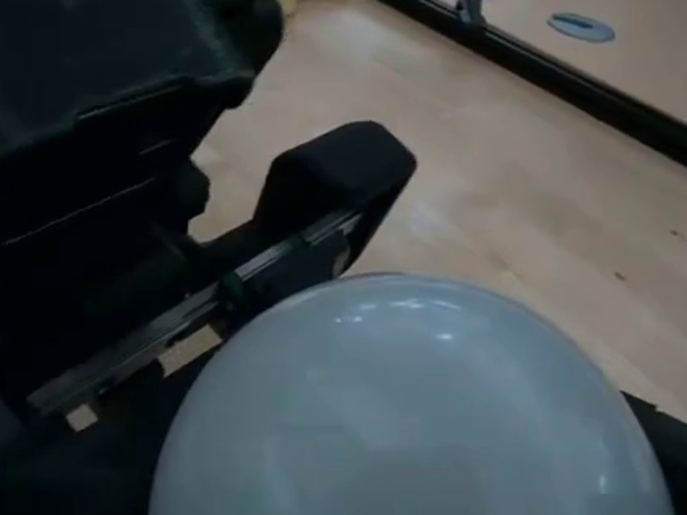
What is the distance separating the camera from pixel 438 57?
450mm

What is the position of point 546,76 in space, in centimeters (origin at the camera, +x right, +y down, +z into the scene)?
(16.9, -15.0, 45.0)

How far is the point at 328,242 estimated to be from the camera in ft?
0.467

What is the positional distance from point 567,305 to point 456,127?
0.160 metres

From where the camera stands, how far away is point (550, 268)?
0.282m

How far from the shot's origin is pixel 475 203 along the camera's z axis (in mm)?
313

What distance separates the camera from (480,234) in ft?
0.967

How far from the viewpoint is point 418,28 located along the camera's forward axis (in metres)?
0.491

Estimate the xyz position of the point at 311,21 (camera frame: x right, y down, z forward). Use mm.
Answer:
(-28, -207, 468)

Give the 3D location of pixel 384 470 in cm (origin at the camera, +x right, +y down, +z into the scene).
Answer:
(0.5, 2.5, 6.2)

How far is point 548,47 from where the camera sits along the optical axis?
484mm

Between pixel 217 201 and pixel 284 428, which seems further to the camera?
pixel 217 201

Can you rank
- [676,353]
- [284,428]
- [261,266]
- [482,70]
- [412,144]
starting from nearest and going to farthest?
1. [284,428]
2. [261,266]
3. [676,353]
4. [412,144]
5. [482,70]

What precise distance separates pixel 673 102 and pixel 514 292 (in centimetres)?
28.6

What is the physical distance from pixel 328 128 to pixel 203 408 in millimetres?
300

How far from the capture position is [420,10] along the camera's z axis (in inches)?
20.28

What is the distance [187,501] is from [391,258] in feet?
0.712

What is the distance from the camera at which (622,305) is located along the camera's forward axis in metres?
0.269

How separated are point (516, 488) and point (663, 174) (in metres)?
0.369

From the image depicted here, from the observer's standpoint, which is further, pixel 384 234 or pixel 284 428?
pixel 384 234

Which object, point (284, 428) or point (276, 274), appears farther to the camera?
point (276, 274)

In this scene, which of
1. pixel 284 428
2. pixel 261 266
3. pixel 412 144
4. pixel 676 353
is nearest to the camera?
pixel 284 428

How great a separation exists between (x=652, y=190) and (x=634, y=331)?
13.2 cm
